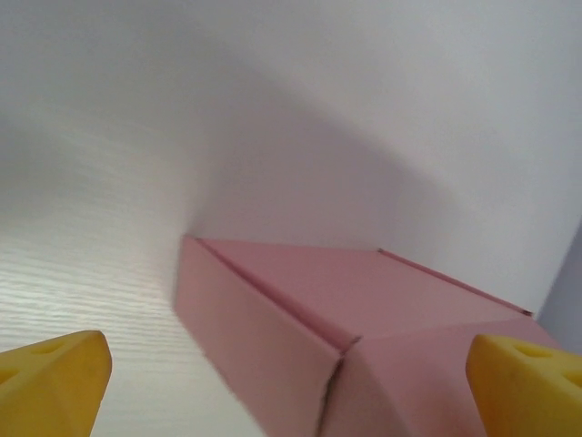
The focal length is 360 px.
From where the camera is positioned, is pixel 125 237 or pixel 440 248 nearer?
pixel 125 237

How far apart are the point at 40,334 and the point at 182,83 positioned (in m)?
0.110

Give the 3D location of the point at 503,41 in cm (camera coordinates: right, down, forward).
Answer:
(16.9, -13.9, 27.6)

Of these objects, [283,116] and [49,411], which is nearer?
[49,411]

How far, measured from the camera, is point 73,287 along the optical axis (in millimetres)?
136

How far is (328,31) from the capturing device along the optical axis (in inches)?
6.90

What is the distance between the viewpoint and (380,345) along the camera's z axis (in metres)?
0.095

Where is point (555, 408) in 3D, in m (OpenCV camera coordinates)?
(0.046, 0.033, 0.061)

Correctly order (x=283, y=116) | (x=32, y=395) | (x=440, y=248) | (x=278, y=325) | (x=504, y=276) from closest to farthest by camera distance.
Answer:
(x=32, y=395) → (x=278, y=325) → (x=283, y=116) → (x=440, y=248) → (x=504, y=276)

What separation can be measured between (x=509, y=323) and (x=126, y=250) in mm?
168

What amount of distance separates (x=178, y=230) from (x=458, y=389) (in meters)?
0.118

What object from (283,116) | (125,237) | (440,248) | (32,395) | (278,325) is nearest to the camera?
(32,395)

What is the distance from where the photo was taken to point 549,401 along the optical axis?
0.205ft

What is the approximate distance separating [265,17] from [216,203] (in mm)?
84

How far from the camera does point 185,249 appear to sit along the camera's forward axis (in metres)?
0.161

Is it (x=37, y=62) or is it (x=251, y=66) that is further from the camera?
(x=251, y=66)

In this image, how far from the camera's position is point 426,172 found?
267 millimetres

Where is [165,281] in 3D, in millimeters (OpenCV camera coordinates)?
(-55, 28, 158)

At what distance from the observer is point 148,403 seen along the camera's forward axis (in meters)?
0.174

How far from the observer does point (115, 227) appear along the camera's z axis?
0.139 m

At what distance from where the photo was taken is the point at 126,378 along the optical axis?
16.2 cm

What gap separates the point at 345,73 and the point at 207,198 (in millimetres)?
100

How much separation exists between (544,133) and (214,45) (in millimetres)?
390
